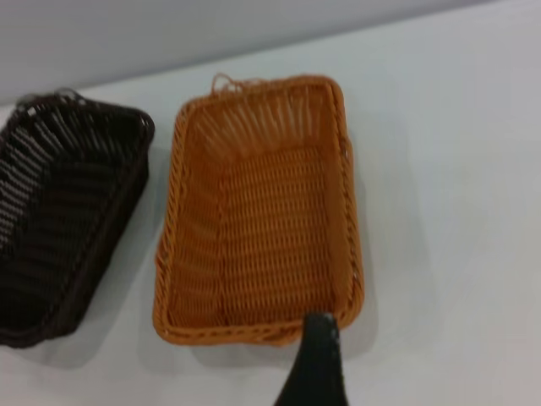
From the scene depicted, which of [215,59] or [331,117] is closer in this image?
[331,117]

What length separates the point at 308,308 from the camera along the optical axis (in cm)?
53.4

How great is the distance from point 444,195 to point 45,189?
1.711ft

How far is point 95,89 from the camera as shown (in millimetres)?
813

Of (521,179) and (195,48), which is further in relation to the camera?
(195,48)

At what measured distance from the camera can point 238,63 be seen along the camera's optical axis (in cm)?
75.7

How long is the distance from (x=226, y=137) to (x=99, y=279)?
0.231m

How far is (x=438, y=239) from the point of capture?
0.541 m

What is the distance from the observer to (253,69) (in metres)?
0.742

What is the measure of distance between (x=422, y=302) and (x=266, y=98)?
28.4cm

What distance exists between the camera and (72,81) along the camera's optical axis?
815 mm

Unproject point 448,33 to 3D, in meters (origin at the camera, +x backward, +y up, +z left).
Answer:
(-0.679, 0.228, -0.238)

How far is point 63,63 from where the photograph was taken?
780 mm

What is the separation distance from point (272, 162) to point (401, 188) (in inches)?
6.34

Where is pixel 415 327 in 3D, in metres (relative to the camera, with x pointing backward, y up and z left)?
(-0.503, -0.117, -0.145)

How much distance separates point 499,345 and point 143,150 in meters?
0.426

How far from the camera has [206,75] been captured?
2.500ft

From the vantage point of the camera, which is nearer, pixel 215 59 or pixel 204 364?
pixel 204 364

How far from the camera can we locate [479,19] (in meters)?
0.677

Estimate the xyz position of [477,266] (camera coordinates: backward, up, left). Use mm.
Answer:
(-517, -58, -210)

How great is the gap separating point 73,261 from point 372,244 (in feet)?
1.042
